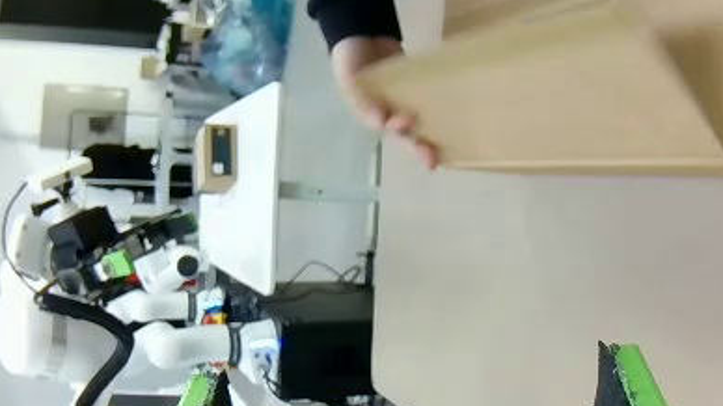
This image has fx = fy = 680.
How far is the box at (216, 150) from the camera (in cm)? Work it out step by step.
Physical span ≈ 20.7 cm
Endpoints: (216, 125), (216, 192)
Apparent span = 192 − 125 = 67 px
Distance from the camera = focal length × physical span / apparent span = 680 × 20.7 / 67 = 210.1 cm
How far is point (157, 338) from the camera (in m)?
1.78
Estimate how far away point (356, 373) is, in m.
1.99
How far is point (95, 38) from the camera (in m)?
4.28
